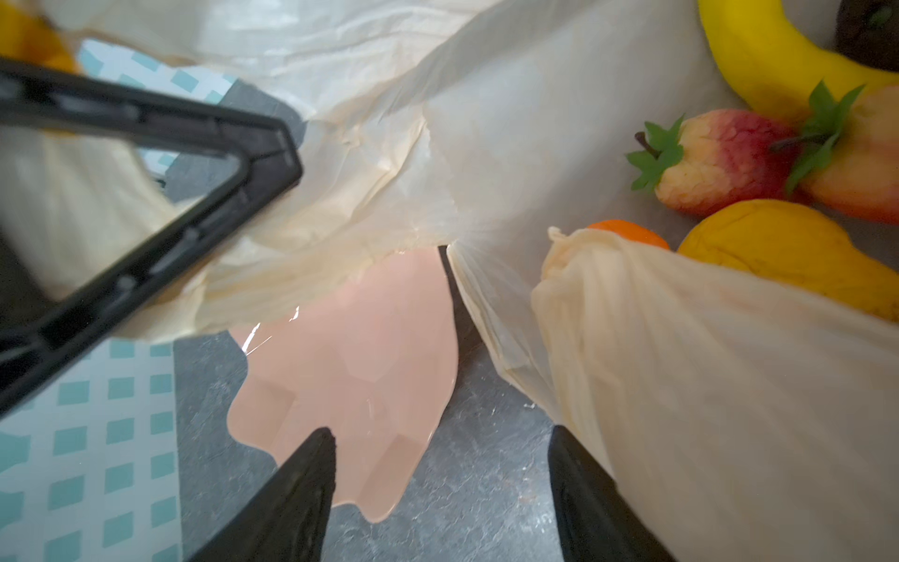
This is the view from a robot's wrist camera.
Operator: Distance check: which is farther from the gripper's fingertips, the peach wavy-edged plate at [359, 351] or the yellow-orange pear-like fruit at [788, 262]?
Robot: The peach wavy-edged plate.
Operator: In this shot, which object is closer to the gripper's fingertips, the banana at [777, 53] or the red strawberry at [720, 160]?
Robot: The red strawberry.
